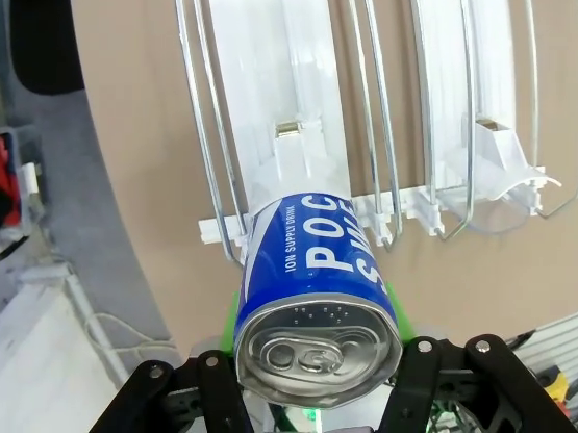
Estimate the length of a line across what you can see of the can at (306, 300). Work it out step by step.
Actual size ≈ 4.5 cm
Endpoints: (240, 300), (390, 300)
Apparent size = 390 - 240 = 150 px
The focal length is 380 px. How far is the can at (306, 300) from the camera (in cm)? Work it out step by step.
Distance = focal length · actual size / apparent size = 380 · 4.5 / 150 = 11.4 cm
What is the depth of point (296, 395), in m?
0.113
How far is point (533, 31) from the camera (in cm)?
20.3
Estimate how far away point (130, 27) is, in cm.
19.1
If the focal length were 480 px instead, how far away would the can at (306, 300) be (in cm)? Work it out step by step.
Distance = focal length · actual size / apparent size = 480 · 4.5 / 150 = 14.4 cm
